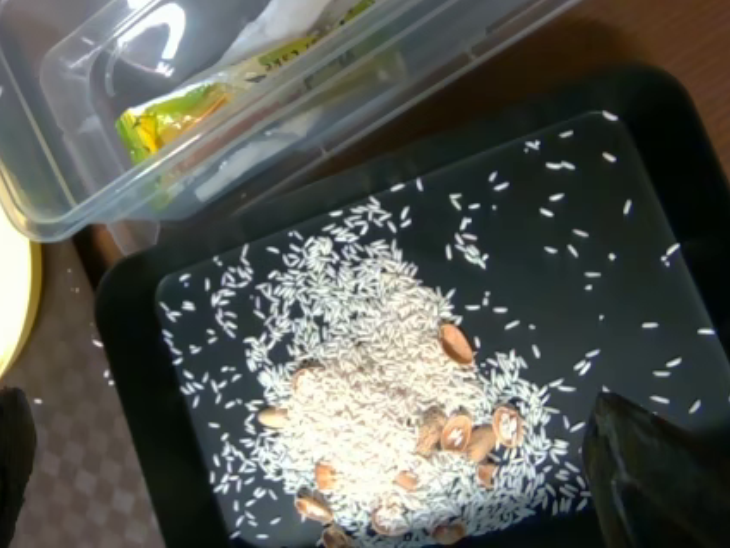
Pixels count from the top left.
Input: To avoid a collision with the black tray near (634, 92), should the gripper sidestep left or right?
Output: left
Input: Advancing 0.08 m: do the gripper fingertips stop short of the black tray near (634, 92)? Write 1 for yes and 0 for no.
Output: 1
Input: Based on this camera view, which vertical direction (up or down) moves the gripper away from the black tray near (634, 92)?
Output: down
